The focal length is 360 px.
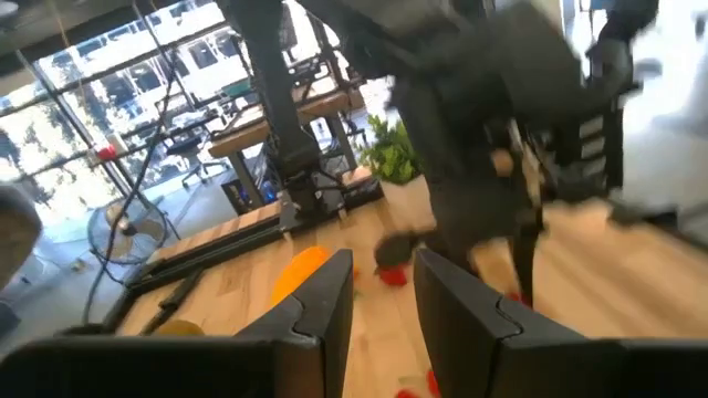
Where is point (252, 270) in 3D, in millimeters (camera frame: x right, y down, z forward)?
(-173, 113, 598)

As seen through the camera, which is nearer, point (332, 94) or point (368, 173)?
point (368, 173)

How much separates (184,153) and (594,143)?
13.589 feet

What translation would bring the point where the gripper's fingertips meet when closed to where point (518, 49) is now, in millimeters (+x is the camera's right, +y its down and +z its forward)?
(83, -107, 94)

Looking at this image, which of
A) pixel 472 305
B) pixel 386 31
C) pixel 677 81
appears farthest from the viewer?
pixel 677 81

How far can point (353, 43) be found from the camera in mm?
277

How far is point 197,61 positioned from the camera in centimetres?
372.2

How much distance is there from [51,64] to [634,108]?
200.22 inches

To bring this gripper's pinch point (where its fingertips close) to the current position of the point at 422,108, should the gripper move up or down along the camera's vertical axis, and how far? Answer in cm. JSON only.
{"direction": "up", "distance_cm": 8.5}

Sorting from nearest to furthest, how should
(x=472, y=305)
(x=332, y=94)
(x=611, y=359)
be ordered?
(x=611, y=359), (x=472, y=305), (x=332, y=94)

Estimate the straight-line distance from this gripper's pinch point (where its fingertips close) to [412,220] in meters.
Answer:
0.446

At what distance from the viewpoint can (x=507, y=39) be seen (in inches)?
8.05

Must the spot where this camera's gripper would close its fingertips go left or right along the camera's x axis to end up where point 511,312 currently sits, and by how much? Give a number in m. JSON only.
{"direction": "right", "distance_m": 0.019}

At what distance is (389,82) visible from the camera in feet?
0.876

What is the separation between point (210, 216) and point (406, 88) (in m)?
3.315

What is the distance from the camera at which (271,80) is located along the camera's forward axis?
49.6cm

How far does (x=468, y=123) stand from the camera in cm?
24.3

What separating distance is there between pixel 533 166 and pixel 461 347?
214 mm

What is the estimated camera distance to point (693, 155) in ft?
5.741

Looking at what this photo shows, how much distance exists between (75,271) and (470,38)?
4.438 metres

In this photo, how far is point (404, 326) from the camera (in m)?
0.377

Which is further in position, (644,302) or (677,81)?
(677,81)

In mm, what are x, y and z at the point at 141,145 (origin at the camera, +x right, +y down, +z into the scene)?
(-2387, -634, 3942)

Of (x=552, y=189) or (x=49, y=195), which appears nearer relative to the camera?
(x=552, y=189)

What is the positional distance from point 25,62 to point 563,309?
4888mm

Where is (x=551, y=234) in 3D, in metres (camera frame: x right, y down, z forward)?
(0.227, 0.038, 0.415)

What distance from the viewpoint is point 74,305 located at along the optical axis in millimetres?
2833
